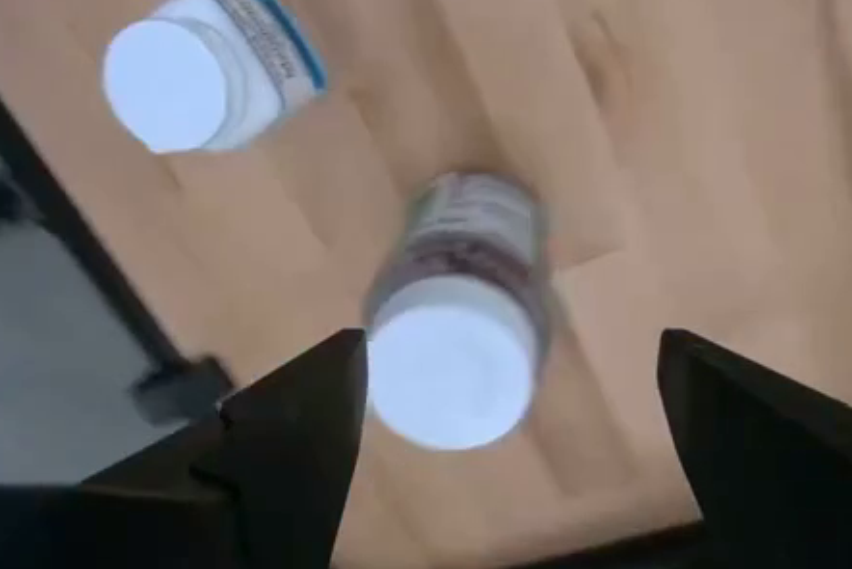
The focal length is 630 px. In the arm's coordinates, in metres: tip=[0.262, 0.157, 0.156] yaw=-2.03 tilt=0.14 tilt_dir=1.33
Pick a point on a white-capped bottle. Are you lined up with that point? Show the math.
White-capped bottle: at (452, 342)
Going straight down, the gripper lands at: (544, 138)
Offset right in the picture ≈ -0.022 m
Offset up in the picture ≈ -0.032 m
Picture right, in the arm's axes = (cos(yaw), sin(yaw)) = (cos(-2.03), sin(-2.03)) = (-0.443, -0.896)
Picture up, in the arm's axes = (-sin(yaw), cos(yaw)) = (0.896, -0.443)
Move = offset right * picture right + offset up * picture up = -0.022 * (-0.443, -0.896) + (-0.032) * (0.896, -0.443) = (-0.019, 0.034) m
Target = tip + move = (0.262, 0.157) + (-0.019, 0.034) = (0.243, 0.191) m
Distance to move = sqrt((-0.019)^2 + 0.034^2) = 0.039 m
Lined up (within 0.02 m)? 0.039 >= 0.02, so no
